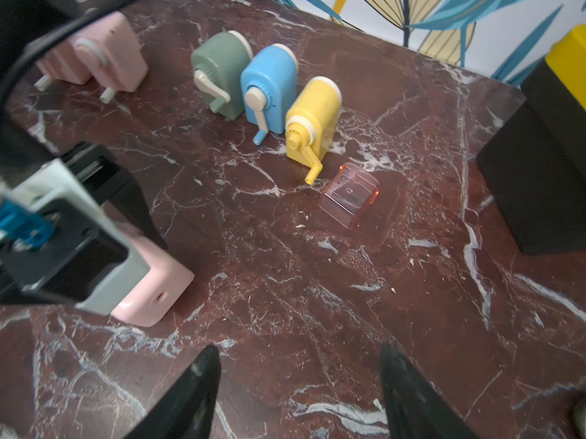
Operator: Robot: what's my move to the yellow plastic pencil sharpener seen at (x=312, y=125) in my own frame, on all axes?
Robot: Right 0.013 m, up 0.050 m, forward 0.216 m.
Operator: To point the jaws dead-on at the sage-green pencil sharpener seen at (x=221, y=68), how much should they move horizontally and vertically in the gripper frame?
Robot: Left 0.096 m, up 0.103 m.
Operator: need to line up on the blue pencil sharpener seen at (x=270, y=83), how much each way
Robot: Left 0.035 m, up 0.088 m.
